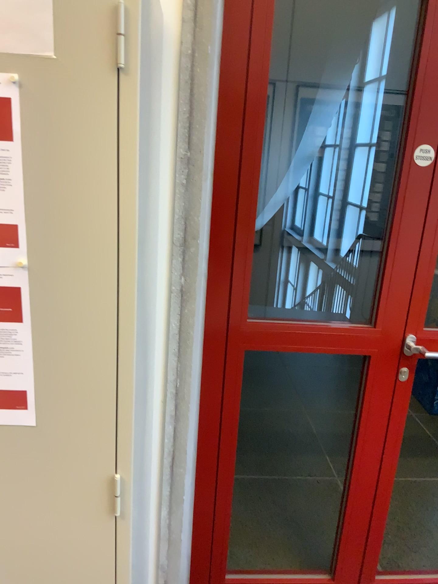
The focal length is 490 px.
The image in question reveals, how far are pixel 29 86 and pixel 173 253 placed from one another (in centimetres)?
67

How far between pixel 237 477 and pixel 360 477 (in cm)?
93

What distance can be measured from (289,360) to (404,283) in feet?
8.12

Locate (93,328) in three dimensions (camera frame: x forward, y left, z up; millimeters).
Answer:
(847, 217, -75)

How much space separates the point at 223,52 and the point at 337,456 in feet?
7.21

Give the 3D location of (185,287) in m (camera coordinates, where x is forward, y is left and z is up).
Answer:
(1.37, 0.09, -0.01)

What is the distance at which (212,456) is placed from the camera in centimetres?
161

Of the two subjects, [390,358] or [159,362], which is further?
[390,358]

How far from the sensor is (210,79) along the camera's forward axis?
1271 millimetres

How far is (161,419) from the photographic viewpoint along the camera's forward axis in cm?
150

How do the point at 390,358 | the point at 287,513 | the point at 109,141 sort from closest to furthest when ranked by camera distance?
the point at 109,141 → the point at 390,358 → the point at 287,513

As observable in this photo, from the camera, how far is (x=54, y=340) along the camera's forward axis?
0.85m

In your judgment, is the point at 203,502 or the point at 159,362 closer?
the point at 159,362

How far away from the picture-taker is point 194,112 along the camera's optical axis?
126cm

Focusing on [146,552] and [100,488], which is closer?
[100,488]

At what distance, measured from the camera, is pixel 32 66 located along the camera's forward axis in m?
0.73

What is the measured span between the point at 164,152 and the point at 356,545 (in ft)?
4.94

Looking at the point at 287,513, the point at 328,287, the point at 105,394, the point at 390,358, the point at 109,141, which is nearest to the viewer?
the point at 109,141

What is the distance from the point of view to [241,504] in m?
2.27

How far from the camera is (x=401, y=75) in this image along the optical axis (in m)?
1.40

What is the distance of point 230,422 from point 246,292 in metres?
0.44

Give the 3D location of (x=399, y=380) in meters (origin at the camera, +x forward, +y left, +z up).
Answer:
(1.58, -0.59, -0.31)

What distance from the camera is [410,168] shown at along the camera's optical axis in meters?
1.35
